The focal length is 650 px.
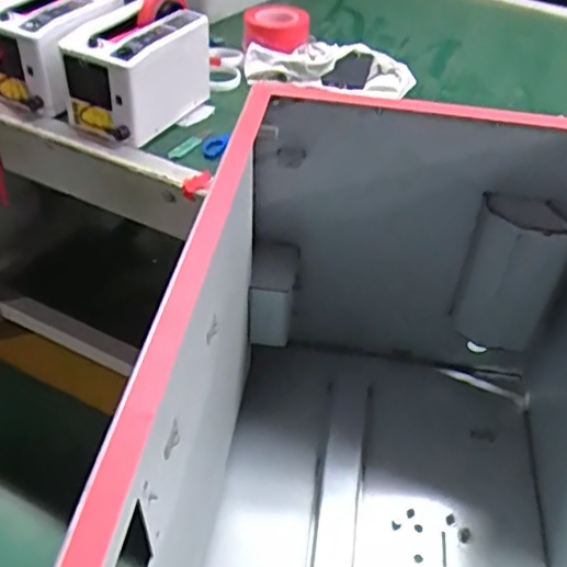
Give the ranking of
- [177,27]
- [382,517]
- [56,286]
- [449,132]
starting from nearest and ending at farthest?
[449,132] → [382,517] → [177,27] → [56,286]

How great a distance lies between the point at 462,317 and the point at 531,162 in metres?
0.178

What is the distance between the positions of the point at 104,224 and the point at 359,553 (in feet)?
4.138

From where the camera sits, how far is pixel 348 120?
523mm

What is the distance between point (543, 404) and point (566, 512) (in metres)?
0.125

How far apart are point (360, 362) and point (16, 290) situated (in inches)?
55.05

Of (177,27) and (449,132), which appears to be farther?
(177,27)

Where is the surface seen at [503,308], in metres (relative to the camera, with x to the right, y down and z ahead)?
(0.207, 0.024, 0.605)

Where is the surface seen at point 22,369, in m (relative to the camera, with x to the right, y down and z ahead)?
(-0.688, 0.225, 1.728)

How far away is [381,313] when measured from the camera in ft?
2.232

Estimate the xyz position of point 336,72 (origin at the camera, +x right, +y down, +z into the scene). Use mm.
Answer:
(92, -367, 1123)

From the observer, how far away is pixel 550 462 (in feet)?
1.944

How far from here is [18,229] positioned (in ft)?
5.259

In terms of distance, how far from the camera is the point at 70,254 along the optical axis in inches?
67.52

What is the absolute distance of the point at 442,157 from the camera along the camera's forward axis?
1.783 feet

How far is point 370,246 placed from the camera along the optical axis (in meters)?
0.633

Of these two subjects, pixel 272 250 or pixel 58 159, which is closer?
pixel 272 250

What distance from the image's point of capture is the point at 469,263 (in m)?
0.606

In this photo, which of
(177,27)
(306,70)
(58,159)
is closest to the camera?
(177,27)

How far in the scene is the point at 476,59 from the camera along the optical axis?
1.165 m

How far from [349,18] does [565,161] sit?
3.132ft

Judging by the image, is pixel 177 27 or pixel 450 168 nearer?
pixel 450 168

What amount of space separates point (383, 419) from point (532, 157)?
11.64 inches
